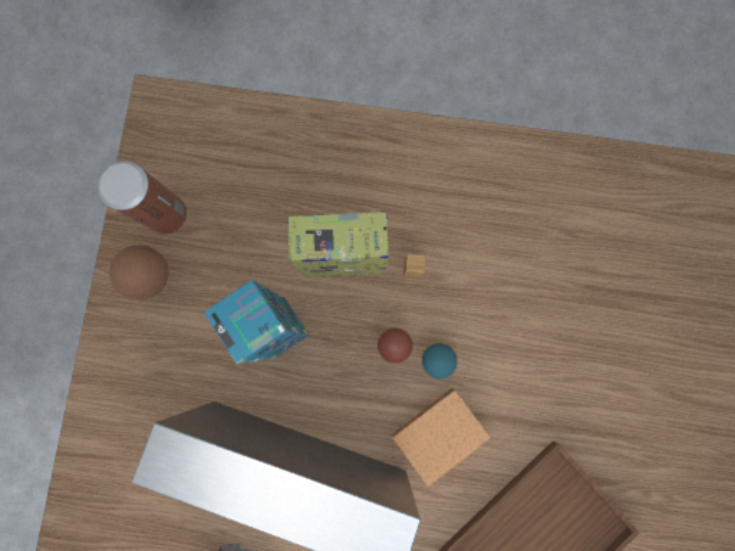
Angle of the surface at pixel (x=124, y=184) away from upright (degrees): 90
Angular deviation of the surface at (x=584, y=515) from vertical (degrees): 90
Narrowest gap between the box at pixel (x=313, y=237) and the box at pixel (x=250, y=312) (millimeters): 36
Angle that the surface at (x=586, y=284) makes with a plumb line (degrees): 90
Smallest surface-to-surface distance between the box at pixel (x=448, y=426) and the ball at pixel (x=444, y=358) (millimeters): 17
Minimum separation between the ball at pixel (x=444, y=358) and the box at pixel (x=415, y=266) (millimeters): 85
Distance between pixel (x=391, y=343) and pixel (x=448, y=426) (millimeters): 120
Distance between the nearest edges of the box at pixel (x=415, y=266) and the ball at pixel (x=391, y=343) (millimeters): 67
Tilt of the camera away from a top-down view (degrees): 7
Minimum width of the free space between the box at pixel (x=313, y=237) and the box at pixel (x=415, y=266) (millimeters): 24
